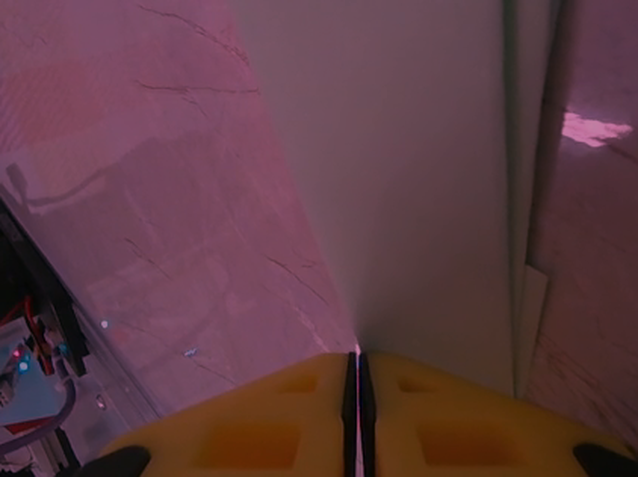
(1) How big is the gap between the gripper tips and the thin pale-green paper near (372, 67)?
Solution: 5.1 centimetres
